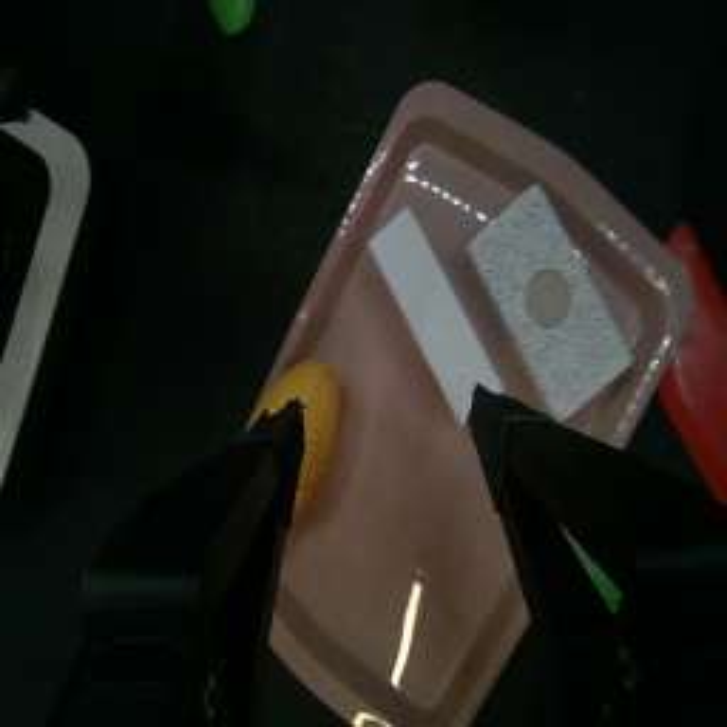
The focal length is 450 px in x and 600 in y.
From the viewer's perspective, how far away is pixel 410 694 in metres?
0.22

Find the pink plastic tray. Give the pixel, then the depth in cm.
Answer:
[430,611], 22.3 cm

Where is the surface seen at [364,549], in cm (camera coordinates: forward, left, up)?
(22.8, 0.0, -7.2)

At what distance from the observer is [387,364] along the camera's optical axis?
22.8cm

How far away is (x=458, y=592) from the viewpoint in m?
0.22

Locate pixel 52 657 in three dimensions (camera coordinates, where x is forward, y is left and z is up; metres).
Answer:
(0.257, 0.183, -0.129)

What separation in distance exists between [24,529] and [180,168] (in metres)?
0.18

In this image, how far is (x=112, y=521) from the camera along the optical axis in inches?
9.90

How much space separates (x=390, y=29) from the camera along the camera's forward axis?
22.9 centimetres

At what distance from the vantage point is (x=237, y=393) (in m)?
0.24

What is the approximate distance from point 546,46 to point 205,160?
182 mm

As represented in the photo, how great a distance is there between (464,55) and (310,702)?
0.26 meters

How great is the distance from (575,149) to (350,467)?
161 mm

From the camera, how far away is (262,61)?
9.46 inches

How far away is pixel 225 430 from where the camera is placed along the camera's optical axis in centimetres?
24.0
